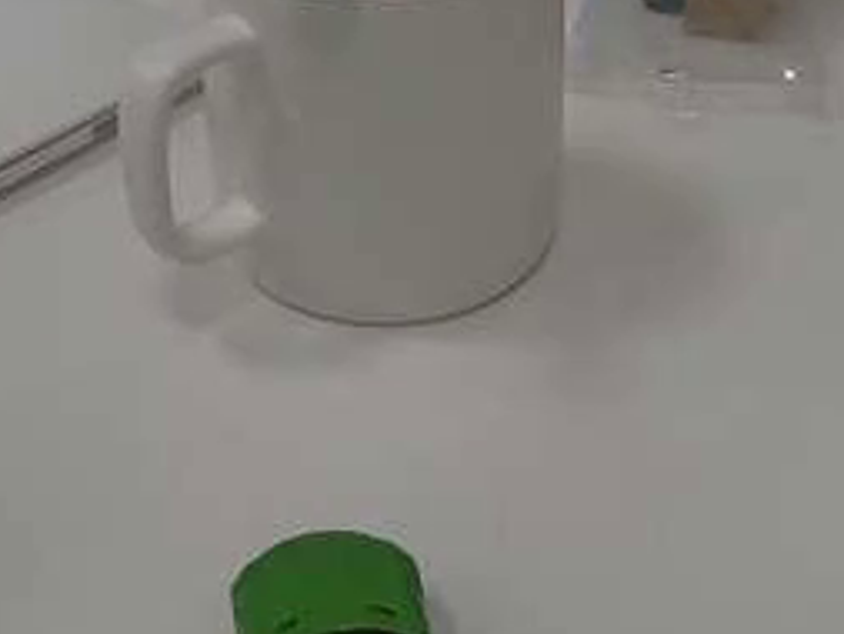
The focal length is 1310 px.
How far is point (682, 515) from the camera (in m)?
0.289
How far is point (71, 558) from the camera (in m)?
0.285
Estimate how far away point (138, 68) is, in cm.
28.6
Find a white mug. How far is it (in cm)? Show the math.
Position in the image: (385, 101)
Opposite edges: (135, 73), (562, 73)
Size in the image = 562 - 135 = 427 px
Real size ≈ 10.3 cm
Depth = focal length × real size / size in the image = 1310 × 10.3 / 427 = 31.6 cm
